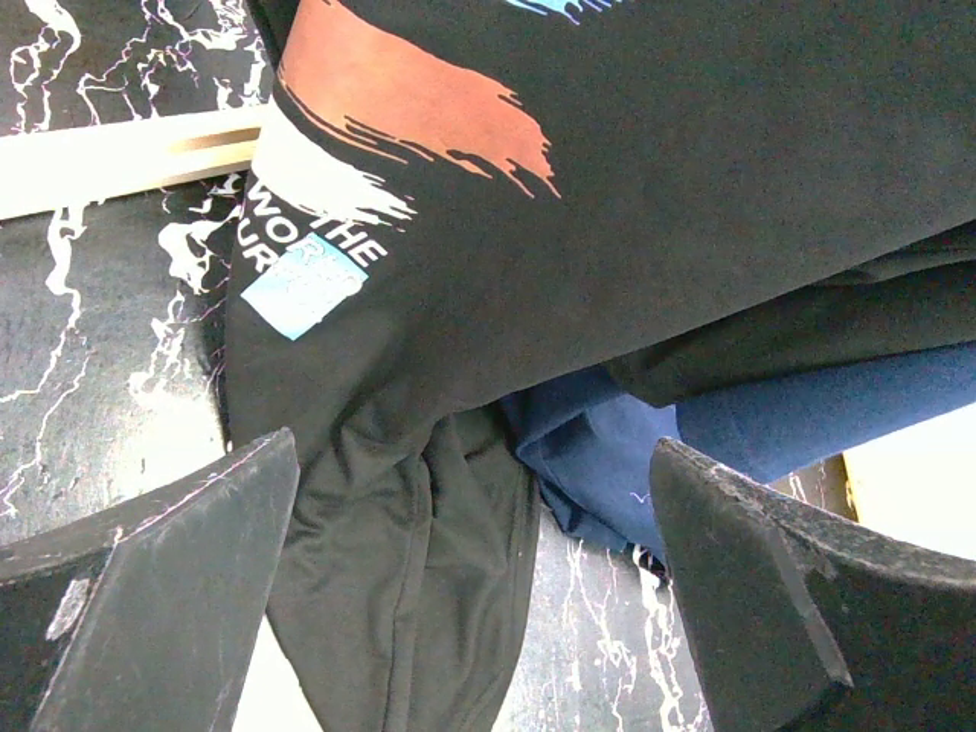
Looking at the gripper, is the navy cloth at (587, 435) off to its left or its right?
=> Right.
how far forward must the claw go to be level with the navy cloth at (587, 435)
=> 12.4 centimeters.
